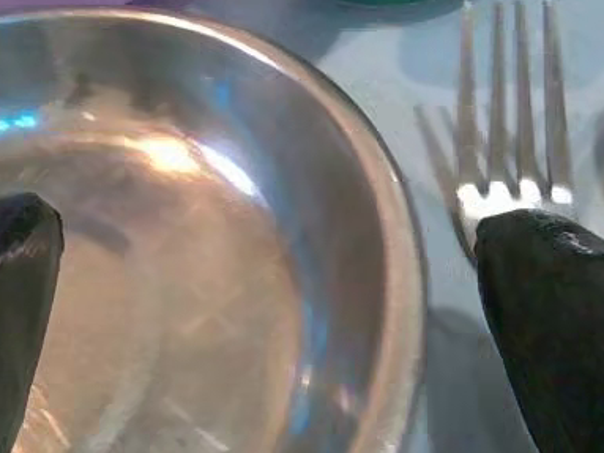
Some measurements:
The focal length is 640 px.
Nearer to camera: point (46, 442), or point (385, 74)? point (46, 442)
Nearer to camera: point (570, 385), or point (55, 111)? point (570, 385)
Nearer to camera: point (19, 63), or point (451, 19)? point (19, 63)
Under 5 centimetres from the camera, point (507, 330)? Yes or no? no
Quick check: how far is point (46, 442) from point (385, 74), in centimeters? approx. 12.2 centimetres
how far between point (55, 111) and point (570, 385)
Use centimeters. approx. 14.1 centimetres
